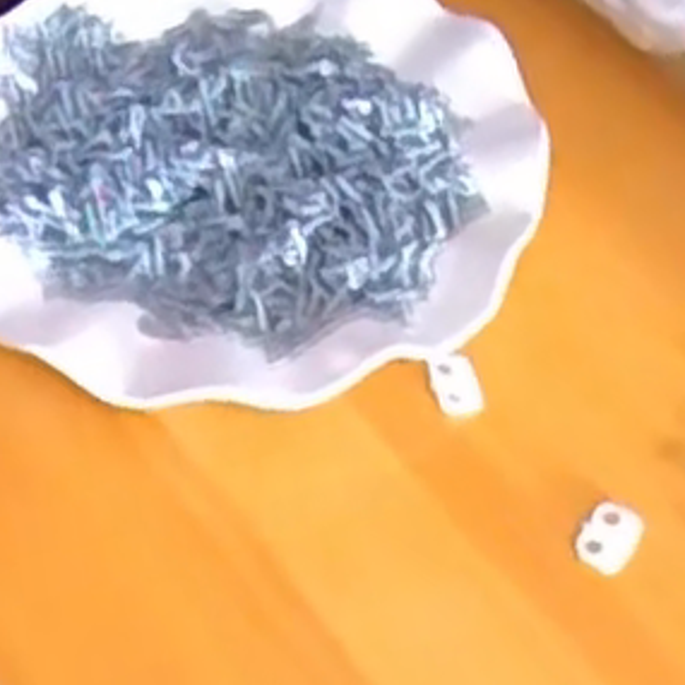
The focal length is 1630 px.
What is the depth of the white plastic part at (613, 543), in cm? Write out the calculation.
Opposite edges: (627, 506), (589, 569)
Real size ≈ 1.9 cm
Apparent size = sqrt((627 - 589)^2 + (569 - 506)^2) = 74 px
Depth = focal length * real size / apparent size = 1630 * 1.9 / 74 = 41.9 cm
